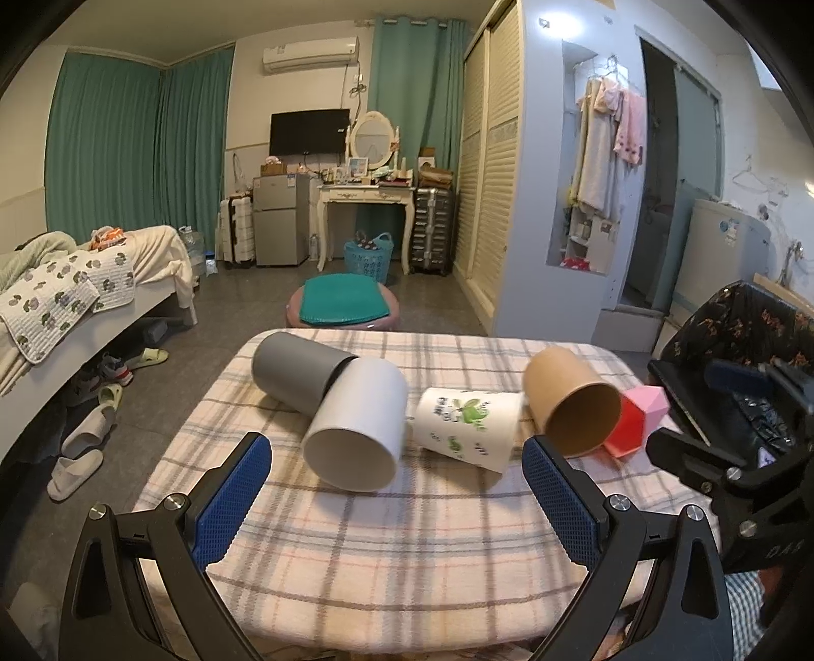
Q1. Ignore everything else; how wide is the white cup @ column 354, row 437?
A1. 0.065 metres or so.

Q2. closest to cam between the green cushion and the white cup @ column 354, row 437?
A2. Should be the white cup.

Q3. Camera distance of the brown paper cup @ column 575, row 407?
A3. Maybe 0.294 metres.

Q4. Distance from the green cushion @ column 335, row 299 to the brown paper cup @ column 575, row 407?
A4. approx 0.535 metres

